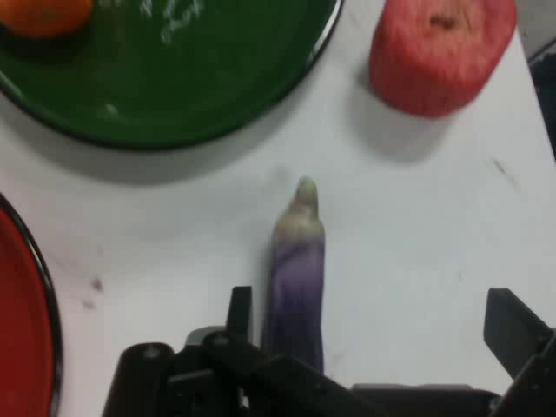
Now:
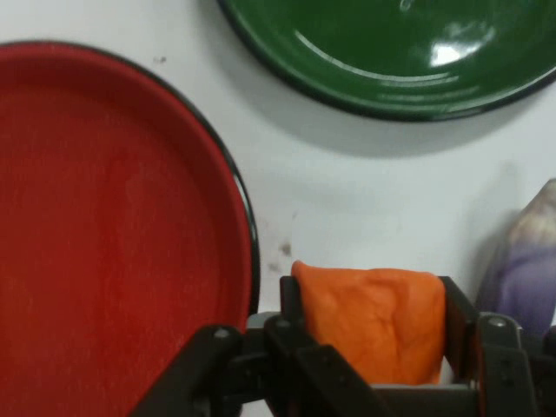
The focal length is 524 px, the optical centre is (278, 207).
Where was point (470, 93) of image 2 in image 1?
[227, 115]
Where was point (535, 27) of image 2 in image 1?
[278, 43]
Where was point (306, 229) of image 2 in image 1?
[112, 265]
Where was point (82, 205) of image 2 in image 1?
out of view
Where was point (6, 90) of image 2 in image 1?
out of view
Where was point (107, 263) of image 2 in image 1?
out of view
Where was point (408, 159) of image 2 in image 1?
[195, 181]
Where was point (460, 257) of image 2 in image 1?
[254, 260]
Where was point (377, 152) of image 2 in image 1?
[165, 180]
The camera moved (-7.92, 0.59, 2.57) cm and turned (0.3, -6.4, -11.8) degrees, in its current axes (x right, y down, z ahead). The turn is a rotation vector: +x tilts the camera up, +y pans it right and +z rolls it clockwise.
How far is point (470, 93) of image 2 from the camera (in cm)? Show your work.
Match in image 1: (227, 115)
Lens distortion: small
Corrected for the turn = (227, 115) rotated by (-0.3, 6.4, 11.8) degrees = (305, 116)
Disparity in x = 305 − 470 = -165 px
Pixels from centre = 305 − 278 = 27 px
Depth = (focal length × move right − pixels from centre × move ahead) ÷ disparity = (524 × (-7.92) − 27 × 2.57) ÷ (-165) = (-4150.08 − 69.39) ÷ (-165) = -4219.47 ÷ (-165) = 25.6 cm
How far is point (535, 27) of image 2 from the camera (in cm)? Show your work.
Match in image 1: (278, 43)
Lens distortion: small
Corrected for the turn = (278, 43) rotated by (-0.3, 6.4, 11.8) degrees = (370, 54)
Disparity in x = 370 − 535 = -165 px
Pixels from centre = 370 − 278 = 92 px
Depth = (focal length × move right − pixels from centre × move ahead) ÷ disparity = (524 × (-7.92) − 92 × 2.57) ÷ (-165) = (-4150.08 − 236.44) ÷ (-165) = -4386.52 ÷ (-165) = 26.6 cm
